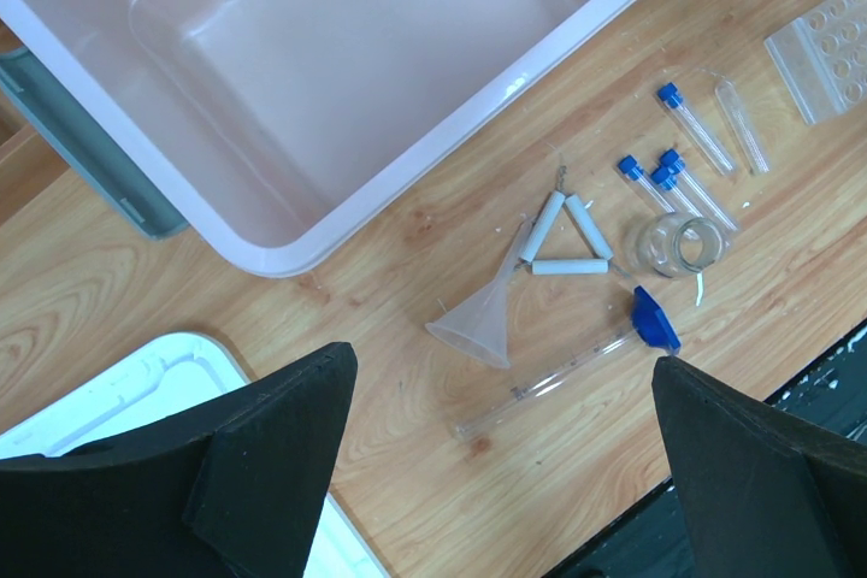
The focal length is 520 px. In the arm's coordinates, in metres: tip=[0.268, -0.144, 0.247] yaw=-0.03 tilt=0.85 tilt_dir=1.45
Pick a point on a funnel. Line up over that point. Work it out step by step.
Funnel: at (467, 328)
Going straight down, the gripper lands at: (473, 313)
Offset right in the image ≈ -0.004 m
Offset up in the image ≈ -0.009 m
Image right, in the arm's axes = (cos(yaw), sin(yaw)) = (cos(-0.03), sin(-0.03)) = (1.000, -0.030)
Image up, in the arm's axes = (-sin(yaw), cos(yaw)) = (0.030, 1.000)
Move = offset right × image right + offset up × image up = -0.004 × (1.000, -0.030) + (-0.009) × (0.030, 1.000) = (-0.004, -0.009) m
Target = tip + move = (0.268, -0.144) + (-0.004, -0.009) = (0.264, -0.153) m
Distance to move = √((-0.004)² + (-0.009)²) = 0.010 m
Lined up already (within 0.02 m)? 0.010 < 0.02, so yes
